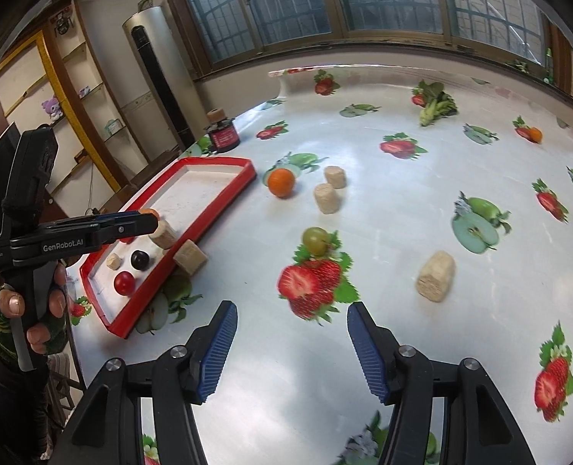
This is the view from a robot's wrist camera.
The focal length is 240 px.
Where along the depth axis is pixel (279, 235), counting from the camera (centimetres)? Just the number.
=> 25.9
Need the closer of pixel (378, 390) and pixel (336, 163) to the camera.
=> pixel (378, 390)
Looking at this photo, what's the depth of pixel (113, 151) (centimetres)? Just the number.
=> 159.8
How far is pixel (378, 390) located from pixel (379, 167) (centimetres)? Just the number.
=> 28.8
